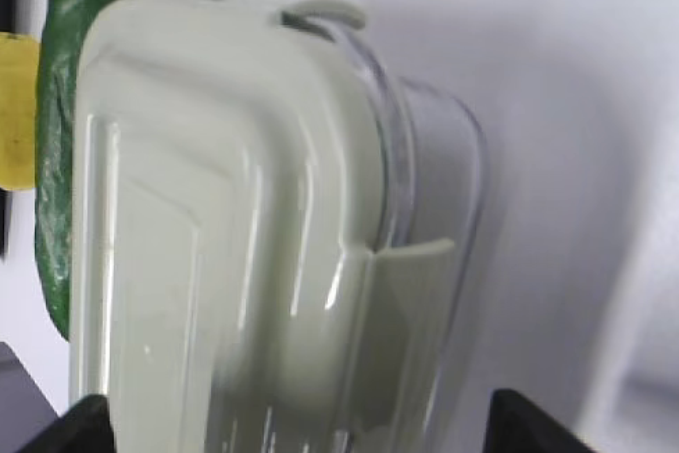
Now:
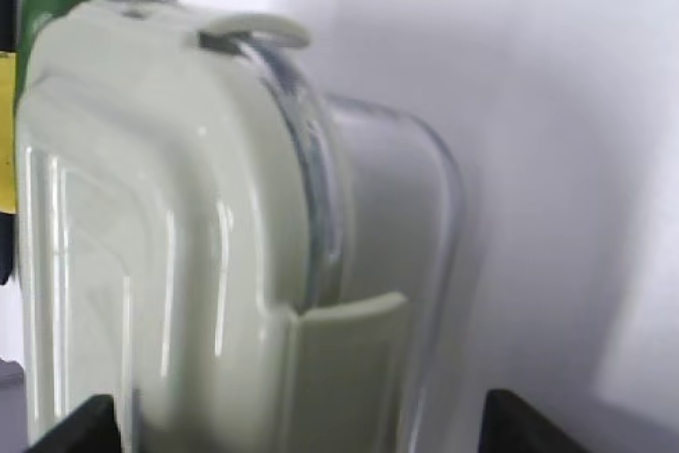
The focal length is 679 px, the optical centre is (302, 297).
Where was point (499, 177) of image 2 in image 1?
[519, 148]
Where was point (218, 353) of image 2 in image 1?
[296, 290]
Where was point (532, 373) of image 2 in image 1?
[546, 319]
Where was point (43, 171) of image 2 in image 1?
[104, 138]
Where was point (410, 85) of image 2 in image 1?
[436, 67]
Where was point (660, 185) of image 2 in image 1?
[664, 152]
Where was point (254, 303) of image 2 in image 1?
[335, 244]
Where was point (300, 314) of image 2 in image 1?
[375, 252]
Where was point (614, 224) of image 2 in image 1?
[623, 187]
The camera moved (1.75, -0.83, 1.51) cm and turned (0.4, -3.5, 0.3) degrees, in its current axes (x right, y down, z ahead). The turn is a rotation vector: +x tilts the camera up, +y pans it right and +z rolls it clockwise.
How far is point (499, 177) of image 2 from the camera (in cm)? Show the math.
Match in image 1: (519, 148)
Lens distortion: small
Without the rotation = (519, 148) rotated by (-0.4, 3.5, -0.3) degrees = (565, 149)
Shift in x = 565 - 499 = 66 px
Pixels from centre = 565 - 302 = 263 px
Depth = (focal length × move right - pixels from centre × move ahead) / shift = (679 × 1.75 - 263 × 1.51) / 66 = (1188.25 - 397.13) / 66 = 791.12 / 66 = 12.0 cm
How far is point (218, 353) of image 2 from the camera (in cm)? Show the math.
Match in image 1: (296, 290)
Lens distortion: small
Without the rotation = (296, 290) rotated by (-0.4, 3.5, -0.3) degrees = (337, 295)
Shift in x = 337 - 218 = 119 px
Pixels from centre = 337 - 302 = 35 px
Depth = (focal length × move right - pixels from centre × move ahead) / shift = (679 × 1.75 - 35 × 1.51) / 119 = (1188.25 - 52.85) / 119 = 1135.4 / 119 = 9.5 cm
